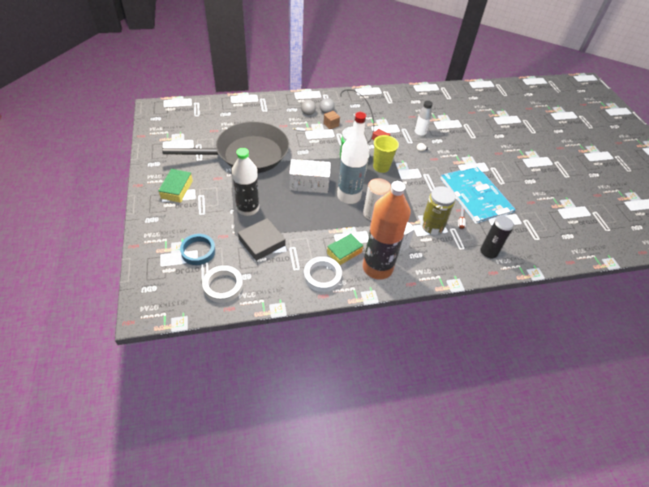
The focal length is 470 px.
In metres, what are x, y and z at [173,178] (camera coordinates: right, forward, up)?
(-0.464, 1.434, 0.200)

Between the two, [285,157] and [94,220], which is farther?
[94,220]

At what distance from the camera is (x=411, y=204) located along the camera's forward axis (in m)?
1.480

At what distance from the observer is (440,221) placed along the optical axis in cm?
135.2

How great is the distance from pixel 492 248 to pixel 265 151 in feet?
2.609

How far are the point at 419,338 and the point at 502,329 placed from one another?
36.5 centimetres

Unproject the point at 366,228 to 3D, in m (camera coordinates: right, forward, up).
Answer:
(0.125, 1.403, 0.045)

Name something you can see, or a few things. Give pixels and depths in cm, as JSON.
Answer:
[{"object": "block", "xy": [331, 120], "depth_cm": 166.4}, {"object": "box", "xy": [309, 176], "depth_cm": 143.4}, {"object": "book", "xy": [477, 194], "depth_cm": 150.9}, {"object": "pan", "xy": [248, 136], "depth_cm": 163.4}]

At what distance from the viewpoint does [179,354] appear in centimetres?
180.5

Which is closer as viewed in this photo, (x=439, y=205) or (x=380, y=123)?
(x=439, y=205)

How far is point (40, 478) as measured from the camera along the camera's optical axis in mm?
1507

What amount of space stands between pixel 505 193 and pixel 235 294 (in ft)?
3.064

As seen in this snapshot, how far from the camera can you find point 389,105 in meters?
1.814

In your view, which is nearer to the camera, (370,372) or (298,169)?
(298,169)

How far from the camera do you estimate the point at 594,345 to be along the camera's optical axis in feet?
6.378

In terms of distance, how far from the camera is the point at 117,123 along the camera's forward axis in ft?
8.747

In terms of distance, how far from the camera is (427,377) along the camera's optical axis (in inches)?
71.23

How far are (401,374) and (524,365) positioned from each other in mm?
501
